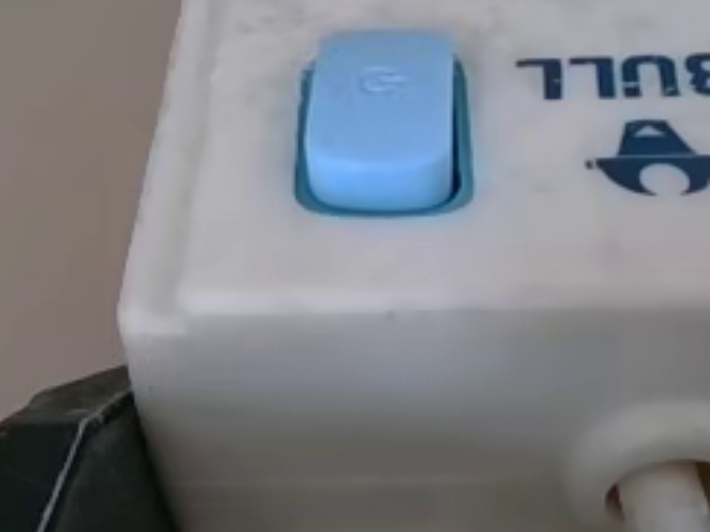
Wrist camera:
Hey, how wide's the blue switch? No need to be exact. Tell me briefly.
About 11 millimetres.
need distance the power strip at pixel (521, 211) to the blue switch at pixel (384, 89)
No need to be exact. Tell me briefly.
roughly 14 millimetres
